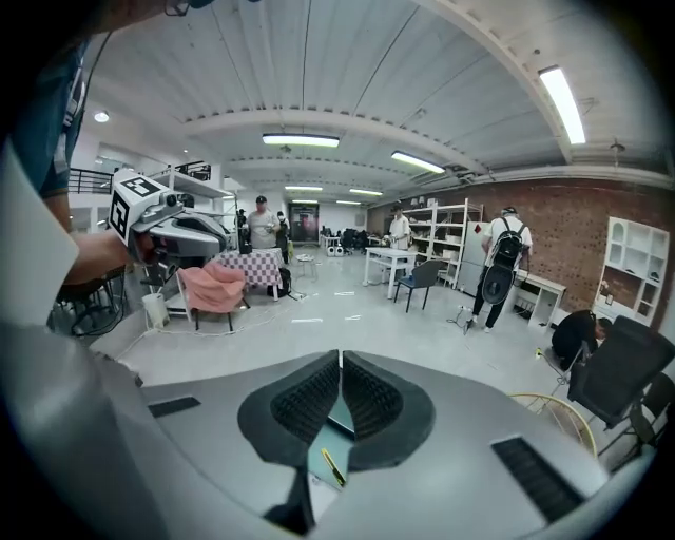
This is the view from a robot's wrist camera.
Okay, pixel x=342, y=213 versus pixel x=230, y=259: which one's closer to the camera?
pixel x=230, y=259
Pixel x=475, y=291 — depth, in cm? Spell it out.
two hundred eighty-six centimetres
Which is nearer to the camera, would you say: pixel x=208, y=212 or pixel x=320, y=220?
pixel x=208, y=212
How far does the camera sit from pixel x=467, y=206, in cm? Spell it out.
two hundred eighty-seven centimetres
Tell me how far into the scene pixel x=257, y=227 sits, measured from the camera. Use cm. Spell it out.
two hundred eighty-four centimetres
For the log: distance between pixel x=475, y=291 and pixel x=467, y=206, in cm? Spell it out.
one hundred ninety-one centimetres
